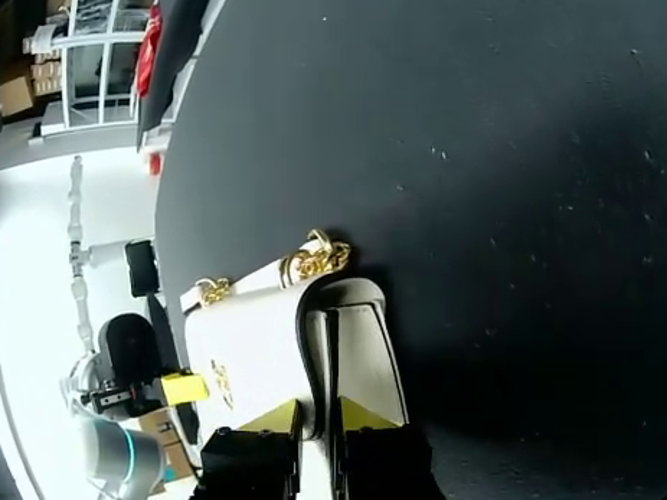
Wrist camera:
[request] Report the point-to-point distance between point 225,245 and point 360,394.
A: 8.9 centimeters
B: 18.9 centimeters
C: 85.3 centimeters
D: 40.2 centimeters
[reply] B
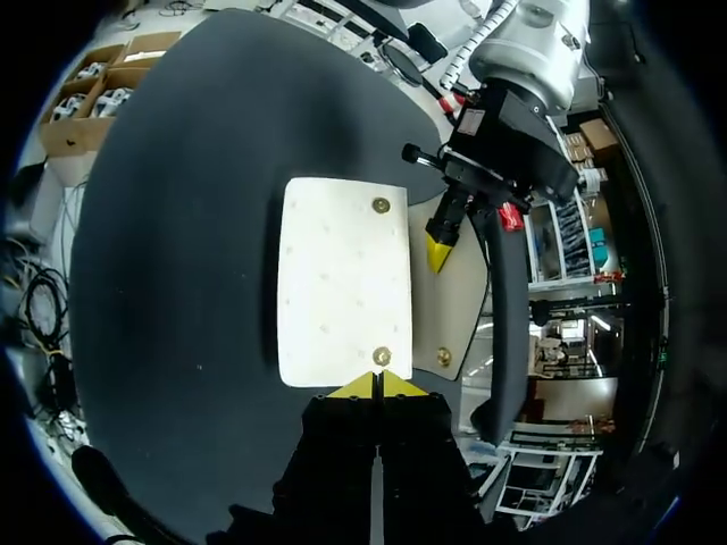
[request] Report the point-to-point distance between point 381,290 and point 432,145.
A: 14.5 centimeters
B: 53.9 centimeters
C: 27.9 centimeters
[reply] B
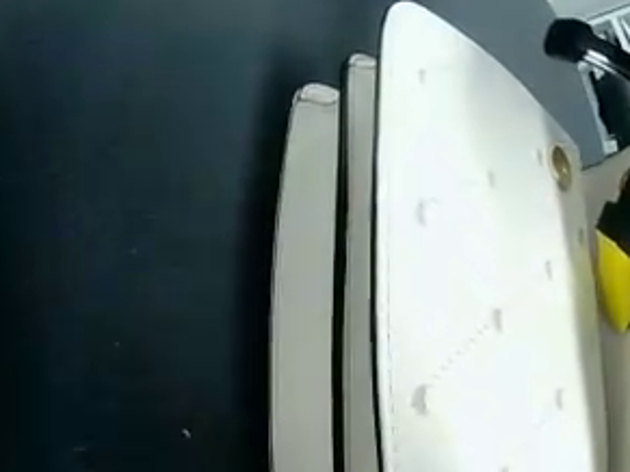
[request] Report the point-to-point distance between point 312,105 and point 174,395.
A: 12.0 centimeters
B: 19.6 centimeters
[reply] A
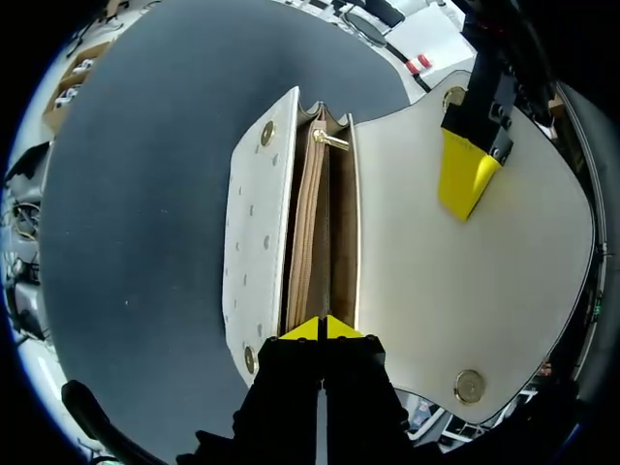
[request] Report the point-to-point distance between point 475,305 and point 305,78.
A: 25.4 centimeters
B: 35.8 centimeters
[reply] B
